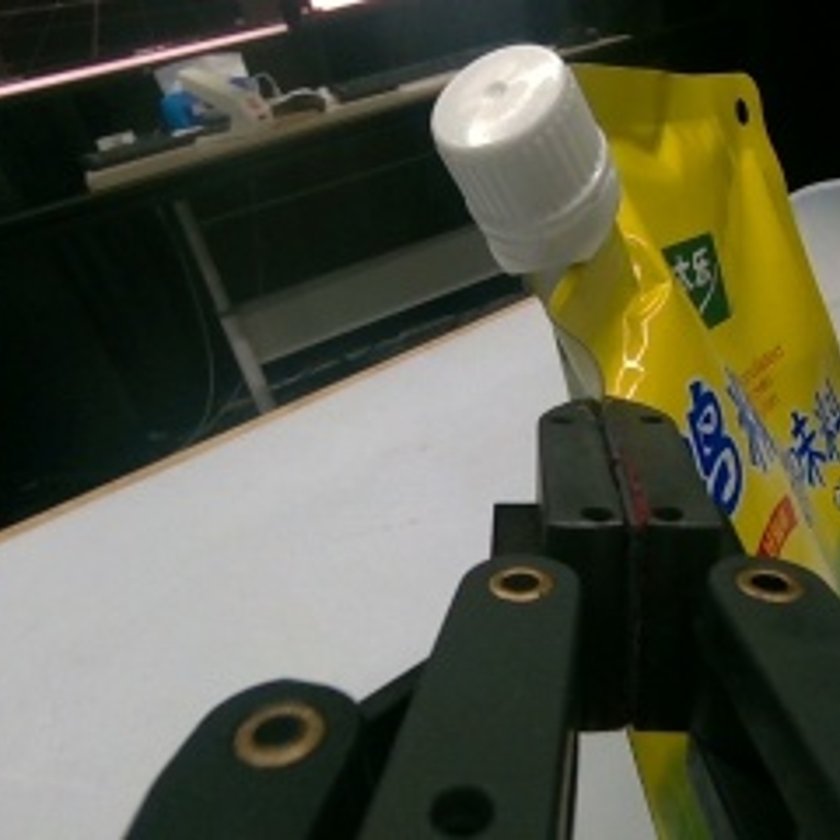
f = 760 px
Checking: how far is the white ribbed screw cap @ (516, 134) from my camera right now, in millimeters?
106 mm

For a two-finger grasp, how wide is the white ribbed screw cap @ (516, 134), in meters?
0.023 m

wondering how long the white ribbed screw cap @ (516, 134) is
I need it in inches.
1.4 in

